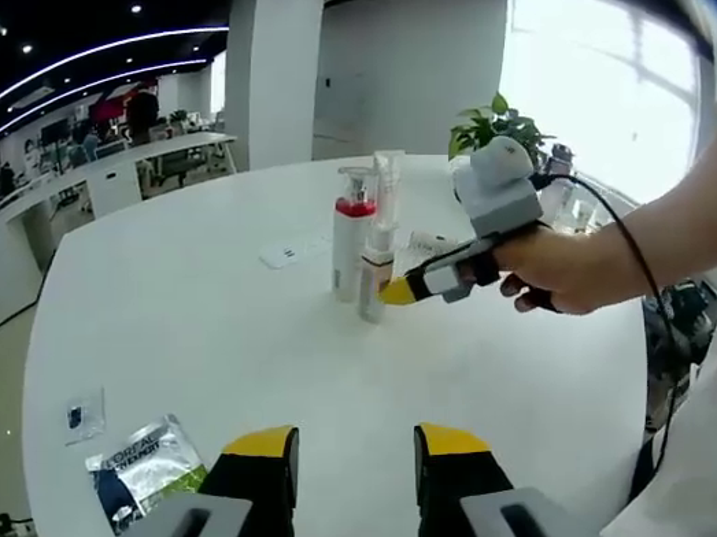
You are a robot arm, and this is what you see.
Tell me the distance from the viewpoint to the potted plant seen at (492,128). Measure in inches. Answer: around 31.5 in
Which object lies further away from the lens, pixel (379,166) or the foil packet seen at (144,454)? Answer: pixel (379,166)
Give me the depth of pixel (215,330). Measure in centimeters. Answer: around 30.4 cm
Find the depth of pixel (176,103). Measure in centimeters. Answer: around 427.1 cm
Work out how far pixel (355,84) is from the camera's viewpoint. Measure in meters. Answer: around 2.804 m
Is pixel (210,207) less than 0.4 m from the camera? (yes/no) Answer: no
